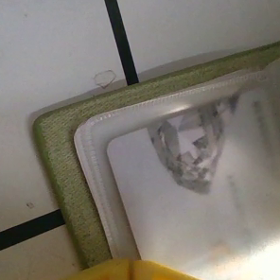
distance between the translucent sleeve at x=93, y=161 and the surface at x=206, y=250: 3.9 cm
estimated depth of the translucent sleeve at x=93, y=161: 9.3 cm
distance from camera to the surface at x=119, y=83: 10.1 cm
